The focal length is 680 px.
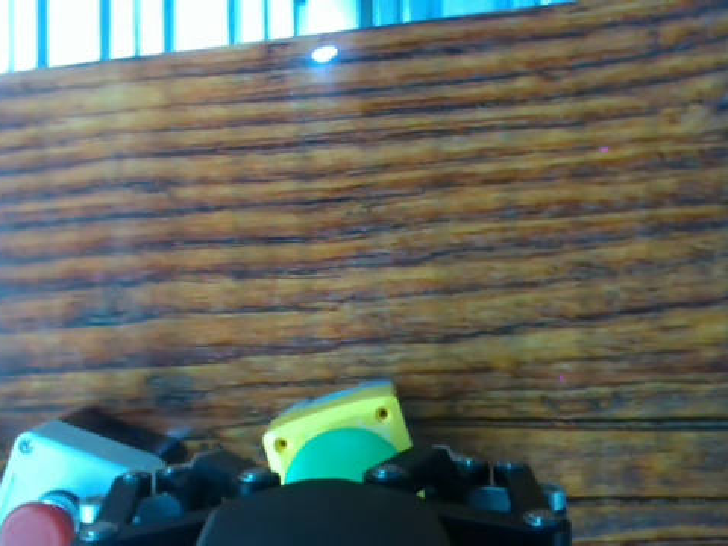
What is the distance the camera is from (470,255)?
402 mm

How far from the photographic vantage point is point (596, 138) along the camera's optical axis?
0.40 metres

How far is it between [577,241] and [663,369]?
86mm

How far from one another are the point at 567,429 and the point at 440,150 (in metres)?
0.18

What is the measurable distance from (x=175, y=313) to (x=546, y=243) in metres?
0.22

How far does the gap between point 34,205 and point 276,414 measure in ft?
0.64

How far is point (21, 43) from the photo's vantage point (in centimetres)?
41.4

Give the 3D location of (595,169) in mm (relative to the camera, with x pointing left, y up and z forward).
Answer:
(-133, 60, 400)

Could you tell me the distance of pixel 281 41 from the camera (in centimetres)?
40.9

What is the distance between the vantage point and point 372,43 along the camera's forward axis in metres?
0.41

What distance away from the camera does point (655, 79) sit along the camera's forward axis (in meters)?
0.40

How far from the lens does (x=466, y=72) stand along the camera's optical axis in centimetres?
40.4

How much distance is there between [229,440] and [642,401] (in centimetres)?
23.8

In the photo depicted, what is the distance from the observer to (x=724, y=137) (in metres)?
0.40

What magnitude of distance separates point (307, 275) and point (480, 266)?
10.1cm

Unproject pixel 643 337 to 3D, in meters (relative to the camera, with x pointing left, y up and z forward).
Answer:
(-0.158, -0.036, 0.398)

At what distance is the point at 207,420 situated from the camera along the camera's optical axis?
0.41m

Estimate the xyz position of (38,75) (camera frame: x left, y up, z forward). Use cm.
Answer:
(20.0, 12.1, 41.3)
